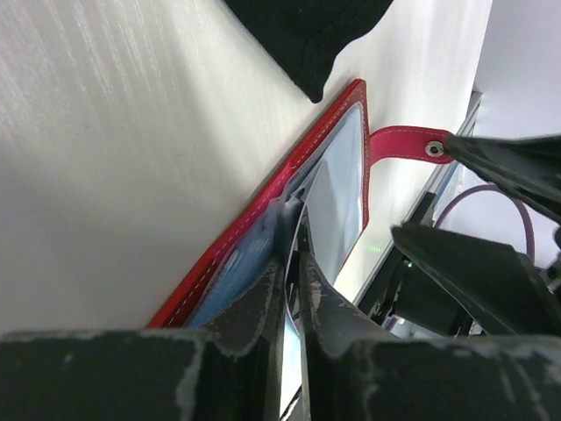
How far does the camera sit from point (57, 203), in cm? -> Roughly 7.4 centimeters from the viewpoint.
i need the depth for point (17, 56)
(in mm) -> Looks like 61 millimeters.
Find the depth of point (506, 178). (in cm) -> Close to 12.8 centimeters.
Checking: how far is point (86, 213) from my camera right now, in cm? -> I'd say 8.0 centimeters.
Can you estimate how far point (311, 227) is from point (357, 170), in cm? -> 4.4 centimeters
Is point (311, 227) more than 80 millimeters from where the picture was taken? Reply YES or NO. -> YES
